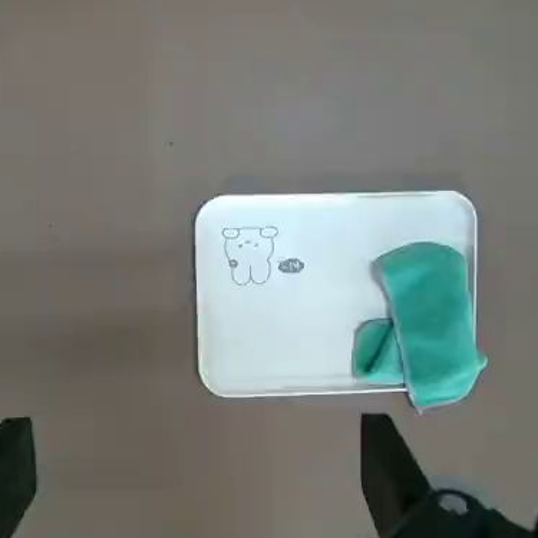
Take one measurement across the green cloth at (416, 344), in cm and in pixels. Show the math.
True span ≈ 17.4 cm
Edges: (398, 249), (428, 408)
Span in the image = √((428 - 398)² + (408 - 249)²) = 162 px
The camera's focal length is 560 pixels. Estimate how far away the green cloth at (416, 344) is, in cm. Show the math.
Depth = focal length × true span / span in the image = 560 × 17.4 / 162 = 60.1 cm
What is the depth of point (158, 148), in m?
0.594
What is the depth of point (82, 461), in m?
0.611
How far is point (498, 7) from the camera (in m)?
0.598
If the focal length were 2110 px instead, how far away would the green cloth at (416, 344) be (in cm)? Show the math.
Depth = focal length × true span / span in the image = 2110 × 17.4 / 162 = 226.6 cm
